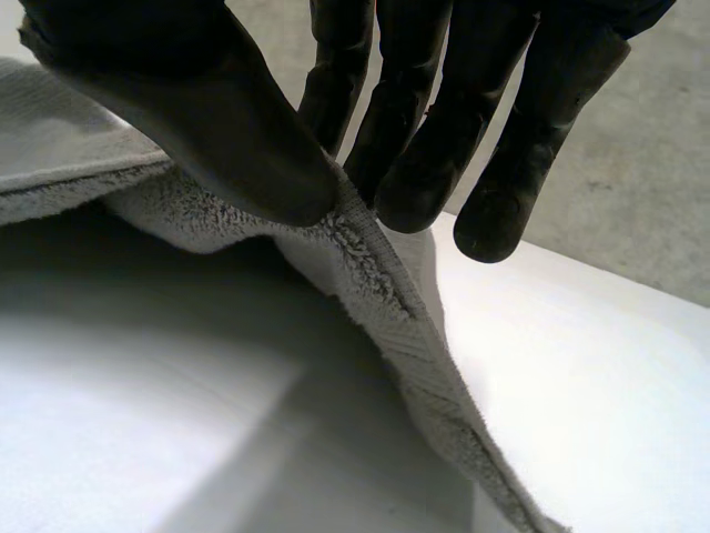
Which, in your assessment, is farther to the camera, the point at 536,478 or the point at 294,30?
the point at 294,30

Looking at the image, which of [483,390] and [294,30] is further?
[294,30]

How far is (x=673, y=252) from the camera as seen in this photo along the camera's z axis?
593mm

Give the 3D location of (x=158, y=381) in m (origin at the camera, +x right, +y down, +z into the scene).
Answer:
(-0.101, 0.062, 0.229)

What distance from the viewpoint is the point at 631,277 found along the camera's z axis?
0.619 metres

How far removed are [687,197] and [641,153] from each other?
0.082 m

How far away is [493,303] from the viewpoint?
44.5cm

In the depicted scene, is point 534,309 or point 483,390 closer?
point 483,390

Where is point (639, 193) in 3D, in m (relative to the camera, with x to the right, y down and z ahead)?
(0.390, -0.093, 0.586)

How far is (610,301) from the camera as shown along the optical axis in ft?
1.691

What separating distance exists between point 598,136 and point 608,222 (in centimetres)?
12.0

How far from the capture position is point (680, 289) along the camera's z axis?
1.976 feet

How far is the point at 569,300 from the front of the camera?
0.493 m

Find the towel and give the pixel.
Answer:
[355, 250]

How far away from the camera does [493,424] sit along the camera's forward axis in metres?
0.304

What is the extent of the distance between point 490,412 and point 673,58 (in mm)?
515

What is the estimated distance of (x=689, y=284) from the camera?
0.598 m

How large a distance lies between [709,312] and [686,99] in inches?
10.84
